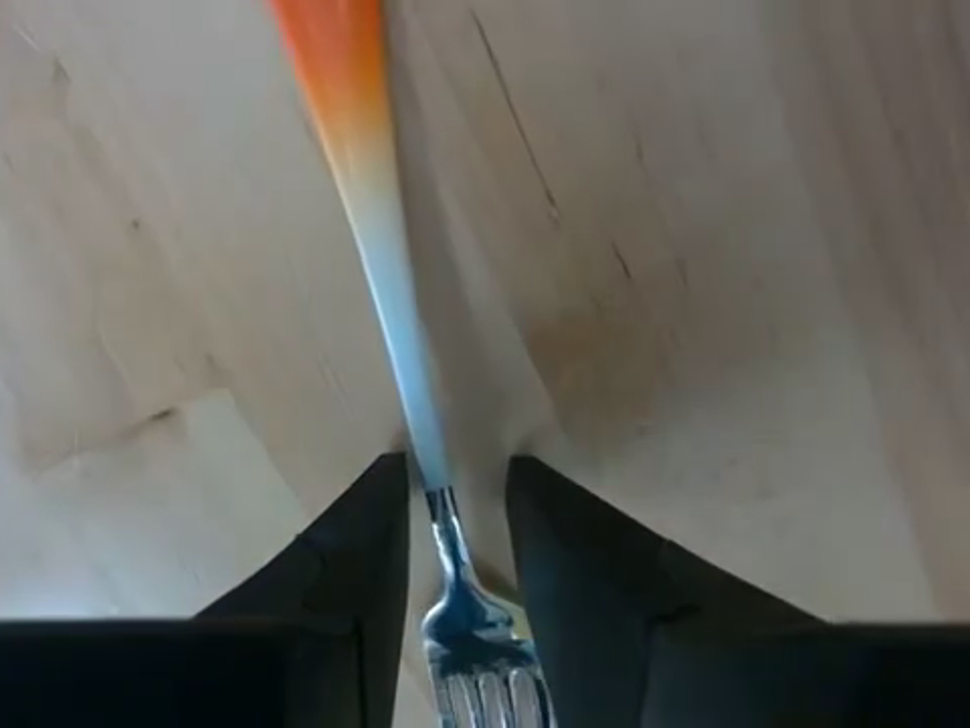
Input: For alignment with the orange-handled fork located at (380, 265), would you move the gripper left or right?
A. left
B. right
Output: A
